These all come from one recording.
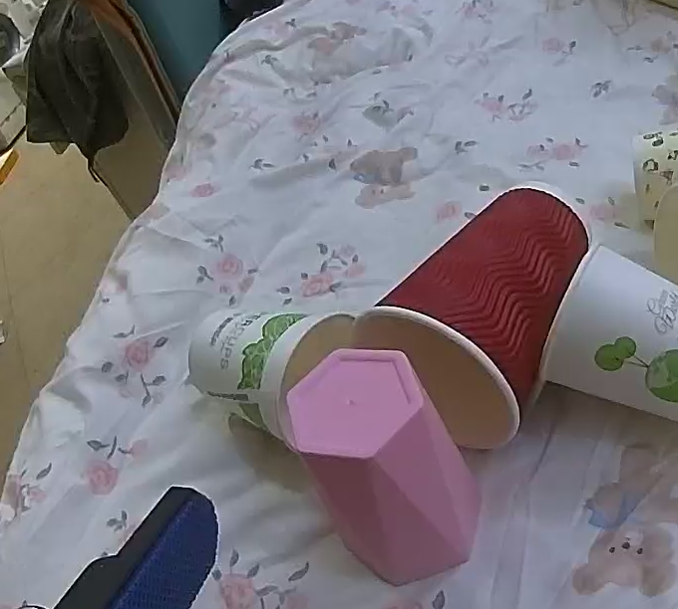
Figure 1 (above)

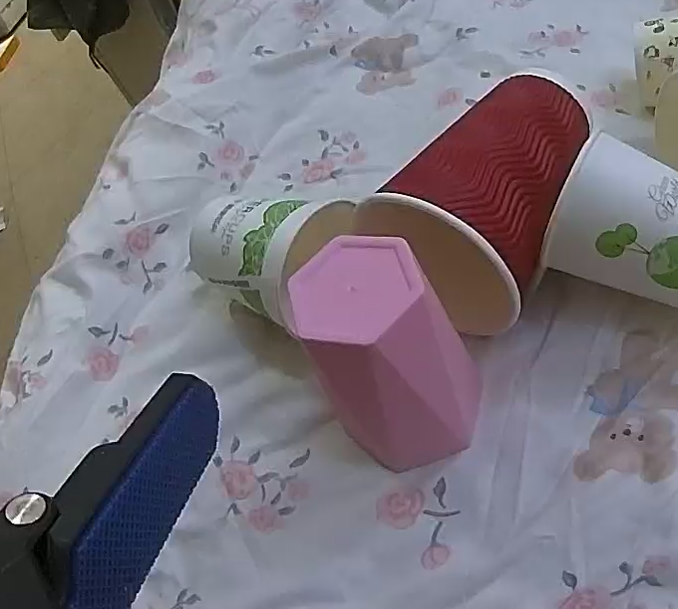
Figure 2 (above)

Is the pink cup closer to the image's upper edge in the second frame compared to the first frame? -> yes
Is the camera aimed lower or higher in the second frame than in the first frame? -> lower
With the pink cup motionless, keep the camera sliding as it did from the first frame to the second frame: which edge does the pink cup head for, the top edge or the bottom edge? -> the top edge
